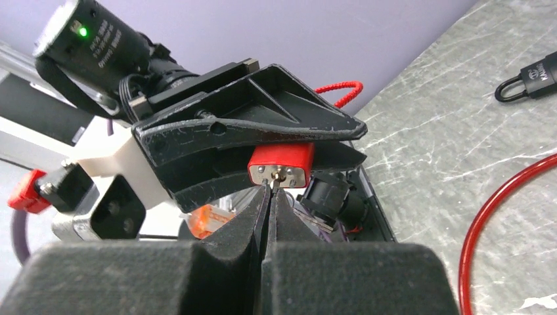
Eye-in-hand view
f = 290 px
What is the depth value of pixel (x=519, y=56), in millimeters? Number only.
467
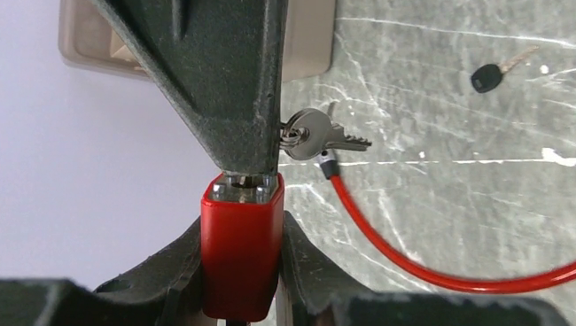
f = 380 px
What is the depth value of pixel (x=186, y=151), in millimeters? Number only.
750
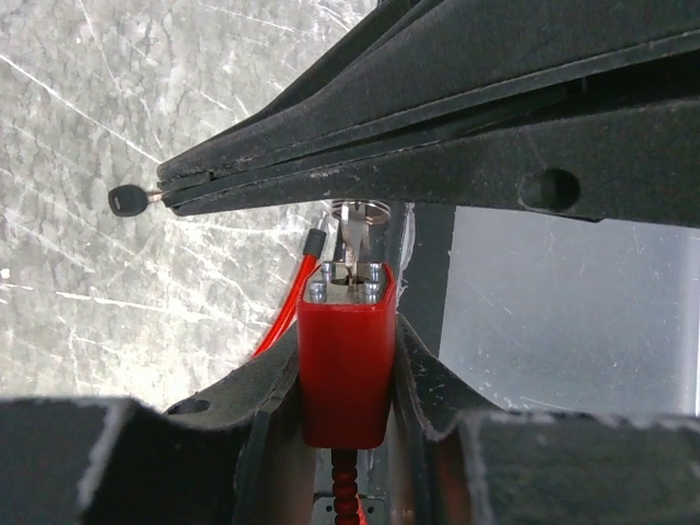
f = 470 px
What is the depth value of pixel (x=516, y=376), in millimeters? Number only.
501
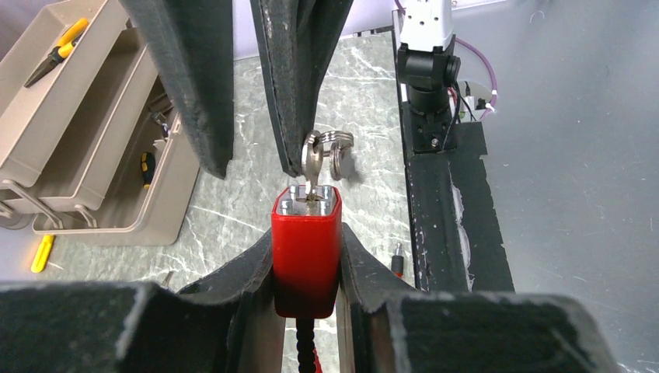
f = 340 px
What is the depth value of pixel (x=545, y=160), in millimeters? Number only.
497
